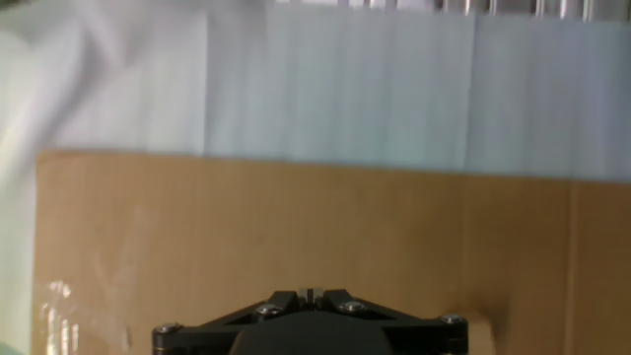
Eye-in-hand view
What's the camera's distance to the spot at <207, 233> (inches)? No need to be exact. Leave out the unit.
14
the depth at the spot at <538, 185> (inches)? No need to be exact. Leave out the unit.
14
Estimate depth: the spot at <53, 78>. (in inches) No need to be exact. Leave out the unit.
14
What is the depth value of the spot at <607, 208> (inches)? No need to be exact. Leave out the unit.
14
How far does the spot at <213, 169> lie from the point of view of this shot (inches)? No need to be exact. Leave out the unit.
14
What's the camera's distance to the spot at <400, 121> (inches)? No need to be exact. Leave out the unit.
15
